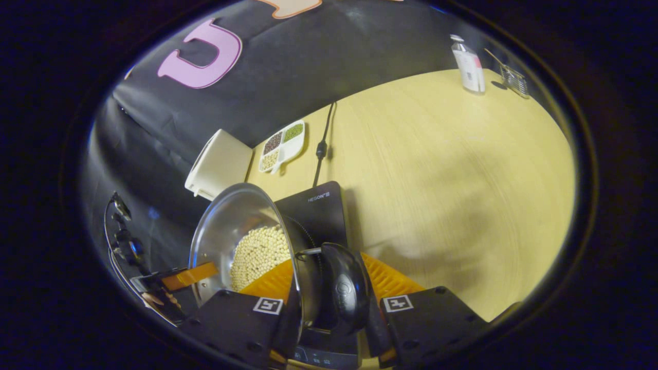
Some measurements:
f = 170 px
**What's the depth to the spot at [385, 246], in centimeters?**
Maybe 19.7 centimeters.

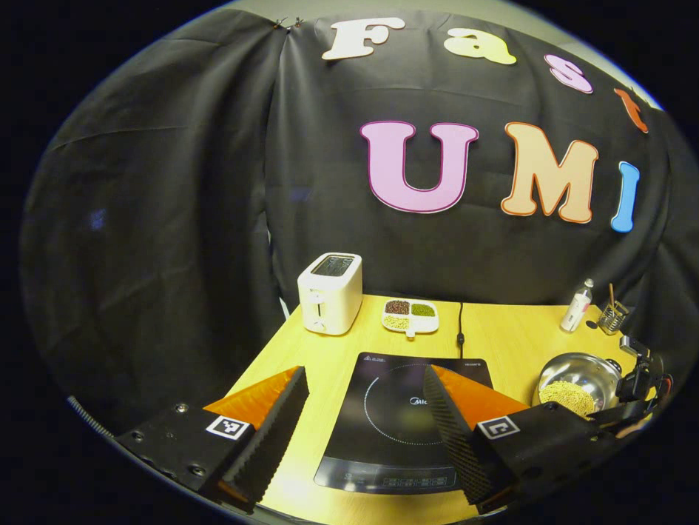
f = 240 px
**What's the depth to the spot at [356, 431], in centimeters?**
Maybe 26.5 centimeters.

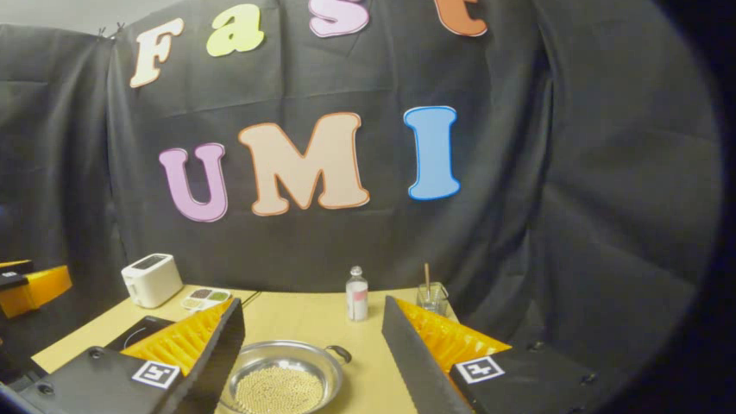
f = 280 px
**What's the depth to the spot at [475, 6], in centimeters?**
Maybe 64.1 centimeters.

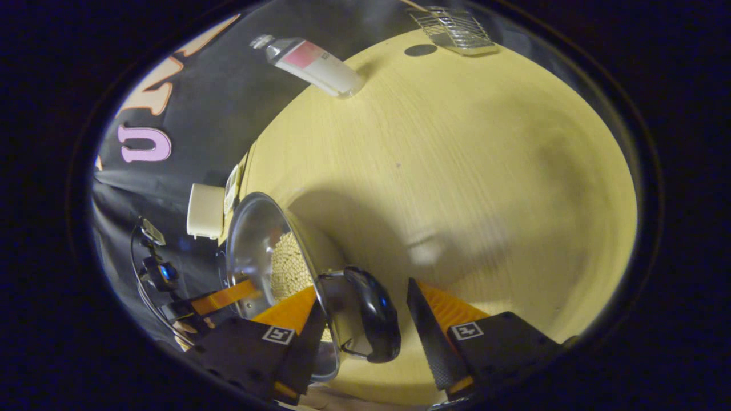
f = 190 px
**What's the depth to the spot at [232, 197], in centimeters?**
Maybe 46.3 centimeters.

